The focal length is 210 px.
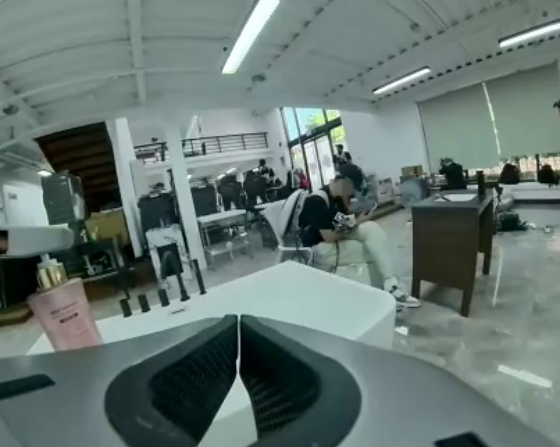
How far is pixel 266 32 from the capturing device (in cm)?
192.9

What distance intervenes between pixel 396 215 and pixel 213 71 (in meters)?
4.52

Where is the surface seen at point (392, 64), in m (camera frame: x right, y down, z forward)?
(2.123, -2.757, 3.032)

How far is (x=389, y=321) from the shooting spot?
0.70 meters

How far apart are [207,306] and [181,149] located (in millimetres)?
2707

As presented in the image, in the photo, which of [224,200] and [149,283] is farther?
[224,200]

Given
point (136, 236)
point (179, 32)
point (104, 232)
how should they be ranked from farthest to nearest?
point (136, 236) > point (104, 232) > point (179, 32)

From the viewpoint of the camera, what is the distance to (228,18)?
1555 mm

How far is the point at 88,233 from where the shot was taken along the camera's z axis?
7.034 feet

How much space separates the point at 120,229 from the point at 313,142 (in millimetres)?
4570

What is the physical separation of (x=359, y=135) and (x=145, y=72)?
5.05 m

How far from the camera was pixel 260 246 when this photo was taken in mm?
3926

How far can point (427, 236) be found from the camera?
4.527 ft

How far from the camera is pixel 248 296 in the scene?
0.98m

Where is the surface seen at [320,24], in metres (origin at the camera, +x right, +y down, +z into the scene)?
(0.552, -2.202, 1.801)

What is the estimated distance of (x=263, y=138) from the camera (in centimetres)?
520.1

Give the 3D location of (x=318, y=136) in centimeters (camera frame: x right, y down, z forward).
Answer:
(100.1, -211.5, 494.4)

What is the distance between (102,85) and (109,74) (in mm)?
590

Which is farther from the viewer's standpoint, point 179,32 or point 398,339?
point 179,32

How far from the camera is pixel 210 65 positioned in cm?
228.1

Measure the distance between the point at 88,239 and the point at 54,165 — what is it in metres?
1.86

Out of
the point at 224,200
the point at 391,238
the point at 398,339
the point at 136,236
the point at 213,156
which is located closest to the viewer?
the point at 398,339

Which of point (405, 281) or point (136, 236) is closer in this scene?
point (405, 281)
